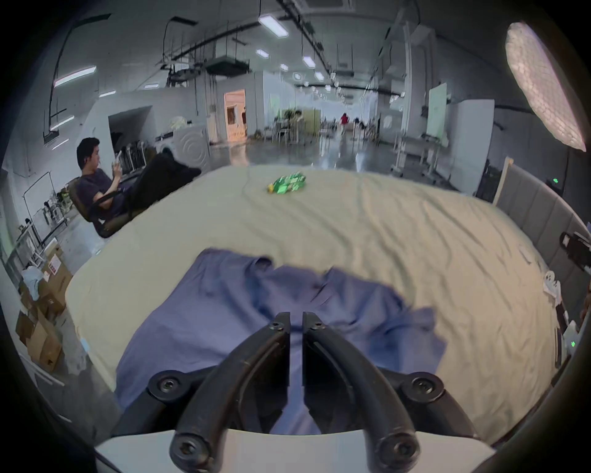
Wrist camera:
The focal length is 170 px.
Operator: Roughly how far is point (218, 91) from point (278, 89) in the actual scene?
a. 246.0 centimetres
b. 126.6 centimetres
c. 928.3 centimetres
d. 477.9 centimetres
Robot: a
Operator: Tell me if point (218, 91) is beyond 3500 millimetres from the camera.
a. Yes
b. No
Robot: a
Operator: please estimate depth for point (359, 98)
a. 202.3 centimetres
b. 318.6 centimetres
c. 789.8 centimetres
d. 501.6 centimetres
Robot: d
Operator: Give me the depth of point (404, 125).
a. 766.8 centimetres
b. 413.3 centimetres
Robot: b
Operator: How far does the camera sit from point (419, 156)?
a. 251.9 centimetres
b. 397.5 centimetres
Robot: b
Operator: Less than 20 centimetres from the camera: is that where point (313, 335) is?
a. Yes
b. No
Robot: a
